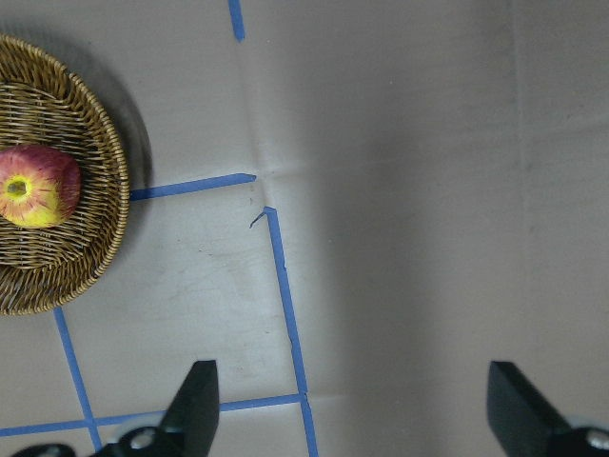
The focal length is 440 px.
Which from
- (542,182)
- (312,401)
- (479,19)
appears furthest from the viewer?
(312,401)

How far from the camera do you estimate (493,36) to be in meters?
0.389

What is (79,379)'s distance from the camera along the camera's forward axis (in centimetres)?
46.9

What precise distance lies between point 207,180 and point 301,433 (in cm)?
28.5

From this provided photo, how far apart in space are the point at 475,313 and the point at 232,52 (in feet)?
1.117

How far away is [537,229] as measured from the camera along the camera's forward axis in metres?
0.421

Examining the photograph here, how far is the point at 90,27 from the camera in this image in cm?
39.8

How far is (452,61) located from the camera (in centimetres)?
39.4

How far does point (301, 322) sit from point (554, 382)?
0.267 metres

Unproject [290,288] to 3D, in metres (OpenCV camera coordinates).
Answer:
(-0.016, 0.059, 0.441)

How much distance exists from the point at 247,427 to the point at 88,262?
0.782 feet

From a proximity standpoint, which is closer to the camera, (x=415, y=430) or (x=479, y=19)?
(x=479, y=19)

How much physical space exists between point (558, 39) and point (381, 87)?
0.523 feet

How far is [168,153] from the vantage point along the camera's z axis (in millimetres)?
418

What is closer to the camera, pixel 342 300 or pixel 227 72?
pixel 227 72

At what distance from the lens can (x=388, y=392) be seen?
1.509 feet

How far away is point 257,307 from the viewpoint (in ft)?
1.464

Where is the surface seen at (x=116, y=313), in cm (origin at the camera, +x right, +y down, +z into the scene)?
(-19.6, 8.6, 45.3)

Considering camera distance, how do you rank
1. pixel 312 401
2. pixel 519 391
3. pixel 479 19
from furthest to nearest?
pixel 312 401 > pixel 479 19 > pixel 519 391

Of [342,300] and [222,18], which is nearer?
[222,18]

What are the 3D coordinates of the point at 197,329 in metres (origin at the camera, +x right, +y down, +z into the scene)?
(-0.113, 0.103, 0.453)

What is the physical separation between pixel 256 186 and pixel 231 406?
0.775 ft

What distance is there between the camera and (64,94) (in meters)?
0.395
